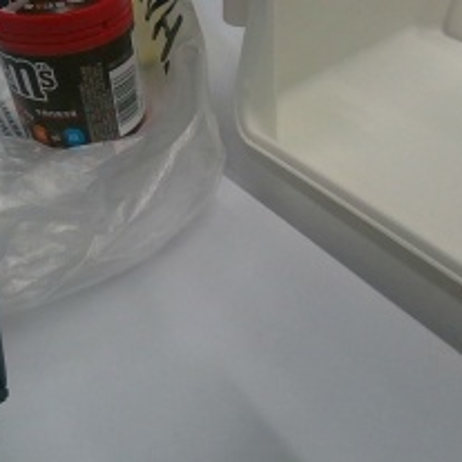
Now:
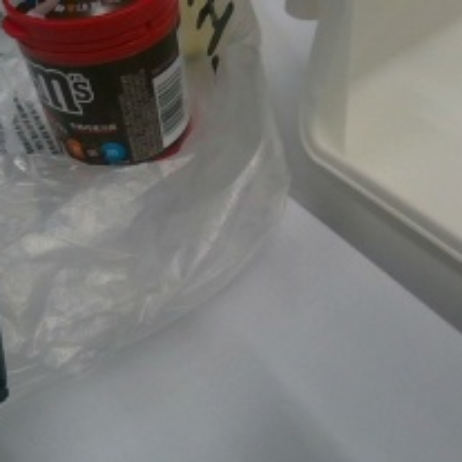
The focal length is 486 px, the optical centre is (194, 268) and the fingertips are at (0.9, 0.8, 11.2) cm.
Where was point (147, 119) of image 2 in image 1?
[105, 108]
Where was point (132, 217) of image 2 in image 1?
[87, 185]
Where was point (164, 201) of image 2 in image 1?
[115, 171]
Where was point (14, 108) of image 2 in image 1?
out of view
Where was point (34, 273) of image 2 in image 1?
out of view
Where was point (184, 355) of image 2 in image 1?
[129, 303]
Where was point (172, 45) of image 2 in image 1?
[127, 46]
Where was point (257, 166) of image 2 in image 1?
[192, 134]
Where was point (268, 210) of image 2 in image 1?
[205, 180]
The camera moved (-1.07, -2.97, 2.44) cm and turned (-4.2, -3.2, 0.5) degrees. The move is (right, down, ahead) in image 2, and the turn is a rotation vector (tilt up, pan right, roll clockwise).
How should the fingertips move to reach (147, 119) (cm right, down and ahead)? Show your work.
Same point in image 1: (105, 108)
Lens distortion: small
Without the rotation = (105, 108) rotated by (4.2, 3.2, -0.5) degrees = (129, 70)
Parallax in y = 70 - 119 = -49 px
Pixels from centre = 70 - 268 = -198 px
Depth = (focal length * move down - pixels from centre * move ahead) / parallax = (486 * (-2.97) - (-198) * 2.44) / (-49) = (-1443.42 - (-483.12)) / (-49) = -960.3 / (-49) = 19.6 cm
Right of the camera = (x - centre x) * depth / focal length = (147 - 194) * 19.6 / 486 = -1.9 cm
Down from the camera = (y - centre y) * depth / focal length = (119 - 268) * 19.6 / 486 = -6.0 cm
From the fingertips = (right, down, depth) - fingertips = (-1.9, -6.0, 19.6) - (0.9, 0.8, 11.2) = (-2.8, -6.8, 8.4) cm
Between the fingers? no
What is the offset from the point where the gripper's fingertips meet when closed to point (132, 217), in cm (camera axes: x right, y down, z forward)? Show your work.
Same point in image 1: (87, 185)
Lens distortion: small
Without the rotation = (87, 185) rotated by (4.2, 3.2, -0.5) degrees = (113, 150)
Parallax in y = 150 - 217 = -67 px
Pixels from centre = 150 - 268 = -118 px
Depth = (focal length * move down - pixels from centre * move ahead) / parallax = (486 * (-2.97) - (-118) * 2.44) / (-67) = (-1443.42 - (-287.92)) / (-67) = -1155.5 / (-67) = 17.2 cm
Right of the camera = (x - centre x) * depth / focal length = (132 - 194) * 17.2 / 486 = -2.2 cm
Down from the camera = (y - centre y) * depth / focal length = (217 - 268) * 17.2 / 486 = -1.8 cm
From the fingertips = (right, down, depth) - fingertips = (-2.2, -1.8, 17.2) - (0.9, 0.8, 11.2) = (-3.1, -2.6, 6.0) cm
Between the fingers? no
